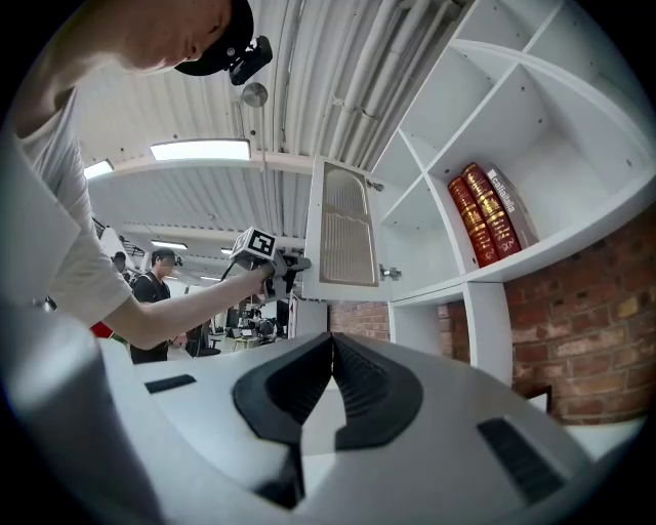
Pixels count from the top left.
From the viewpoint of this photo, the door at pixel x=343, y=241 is 0.54 m away.
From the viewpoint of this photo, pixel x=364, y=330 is 1.30 m away.
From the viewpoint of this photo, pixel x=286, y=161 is 1.52 m away.
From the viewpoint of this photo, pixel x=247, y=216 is 2.71 m away.
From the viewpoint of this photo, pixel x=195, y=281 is 4.15 m away.
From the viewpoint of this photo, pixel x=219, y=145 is 1.05 m away.
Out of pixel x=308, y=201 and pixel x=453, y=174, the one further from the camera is pixel x=308, y=201.
